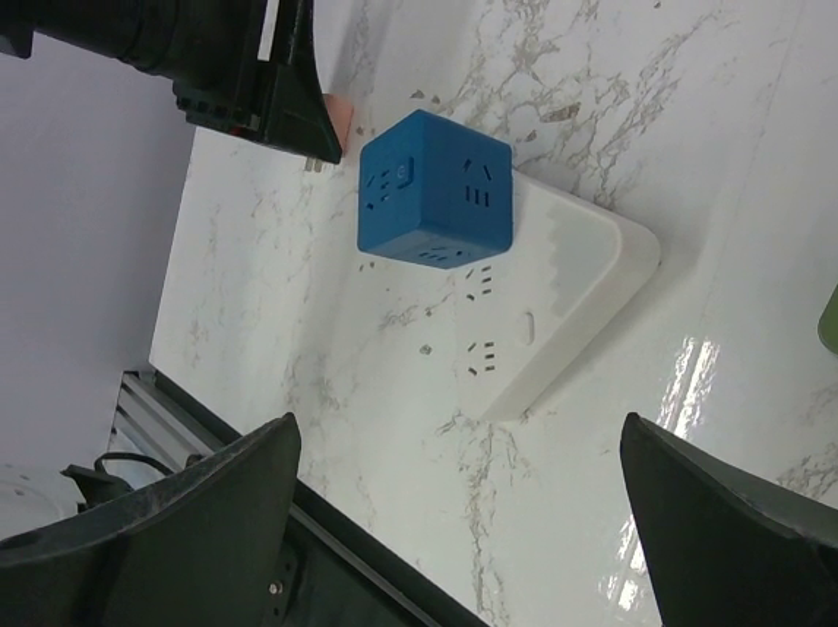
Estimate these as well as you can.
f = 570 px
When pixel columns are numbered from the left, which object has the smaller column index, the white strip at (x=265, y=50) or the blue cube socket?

the white strip

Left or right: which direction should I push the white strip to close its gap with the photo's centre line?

right

